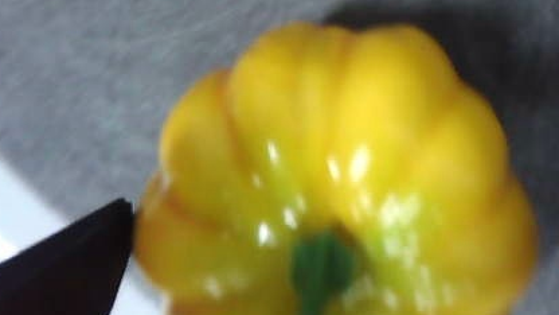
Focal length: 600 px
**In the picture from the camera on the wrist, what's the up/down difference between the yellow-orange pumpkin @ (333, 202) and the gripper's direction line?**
0.010 meters up

